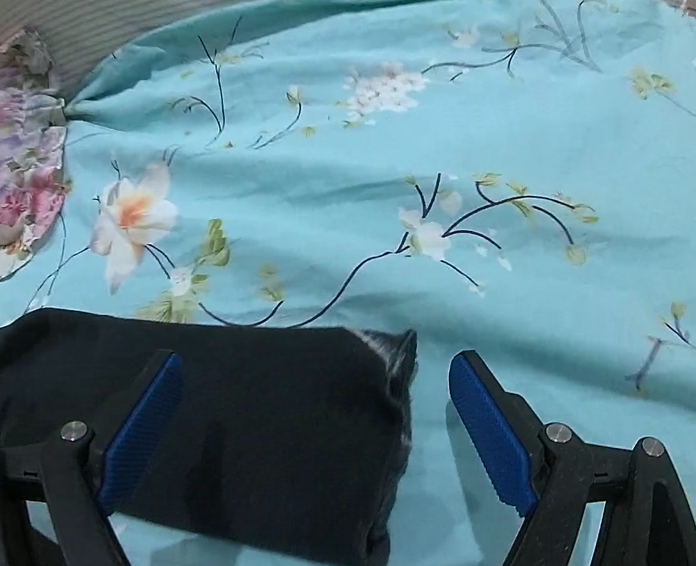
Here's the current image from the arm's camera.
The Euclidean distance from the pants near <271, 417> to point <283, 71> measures 28 centimeters.
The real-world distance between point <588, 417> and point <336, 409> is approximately 10 centimeters.
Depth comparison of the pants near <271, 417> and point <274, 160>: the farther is point <274, 160>.
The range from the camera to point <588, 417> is 12 centimeters.
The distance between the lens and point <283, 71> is 29 centimeters.
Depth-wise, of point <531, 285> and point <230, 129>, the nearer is point <531, 285>.
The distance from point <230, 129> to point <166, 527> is 28 centimeters.
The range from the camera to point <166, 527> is 13 centimeters.
